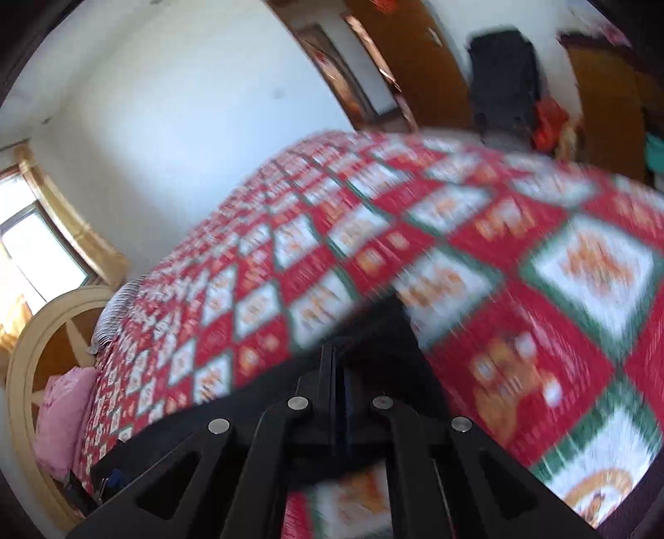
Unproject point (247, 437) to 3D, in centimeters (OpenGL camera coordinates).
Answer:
(-2.6, -4.6, -6.4)

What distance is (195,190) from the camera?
2.00 m

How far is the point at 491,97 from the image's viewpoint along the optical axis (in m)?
1.15

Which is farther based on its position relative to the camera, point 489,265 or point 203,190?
point 203,190

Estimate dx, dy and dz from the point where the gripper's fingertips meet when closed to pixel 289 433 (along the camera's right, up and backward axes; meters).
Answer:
(-0.014, -0.008, 0.063)

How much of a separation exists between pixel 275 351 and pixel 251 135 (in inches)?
88.99

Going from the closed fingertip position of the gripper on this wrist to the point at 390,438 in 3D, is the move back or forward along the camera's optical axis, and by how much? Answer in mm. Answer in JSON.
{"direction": "back", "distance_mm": 66}

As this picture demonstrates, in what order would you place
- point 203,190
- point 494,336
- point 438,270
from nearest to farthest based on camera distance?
point 494,336
point 438,270
point 203,190

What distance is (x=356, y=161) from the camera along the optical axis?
0.58m

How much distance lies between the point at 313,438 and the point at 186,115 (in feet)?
8.32

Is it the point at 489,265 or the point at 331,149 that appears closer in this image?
the point at 489,265

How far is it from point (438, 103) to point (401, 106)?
6.643ft

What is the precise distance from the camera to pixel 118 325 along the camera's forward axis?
3.417 feet

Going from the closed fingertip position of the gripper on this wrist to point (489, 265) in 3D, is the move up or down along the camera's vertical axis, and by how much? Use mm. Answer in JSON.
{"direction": "up", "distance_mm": 51}

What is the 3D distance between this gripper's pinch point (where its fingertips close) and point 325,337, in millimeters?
121

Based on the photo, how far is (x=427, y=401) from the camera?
4.80 inches

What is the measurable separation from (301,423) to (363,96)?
429.5cm

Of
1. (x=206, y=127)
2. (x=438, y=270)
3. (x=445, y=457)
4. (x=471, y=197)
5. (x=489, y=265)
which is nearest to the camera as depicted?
(x=445, y=457)

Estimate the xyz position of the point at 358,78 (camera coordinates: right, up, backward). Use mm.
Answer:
(368, 3206, -2991)

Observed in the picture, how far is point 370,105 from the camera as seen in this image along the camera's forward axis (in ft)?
10.70

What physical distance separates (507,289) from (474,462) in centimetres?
12.9

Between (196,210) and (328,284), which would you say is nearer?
(328,284)

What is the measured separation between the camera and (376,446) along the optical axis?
6.3cm

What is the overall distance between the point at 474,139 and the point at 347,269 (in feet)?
7.18

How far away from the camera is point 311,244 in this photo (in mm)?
421

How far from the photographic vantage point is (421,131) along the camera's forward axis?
2436 millimetres

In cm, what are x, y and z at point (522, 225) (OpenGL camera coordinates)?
(15.5, 4.9, -16.5)
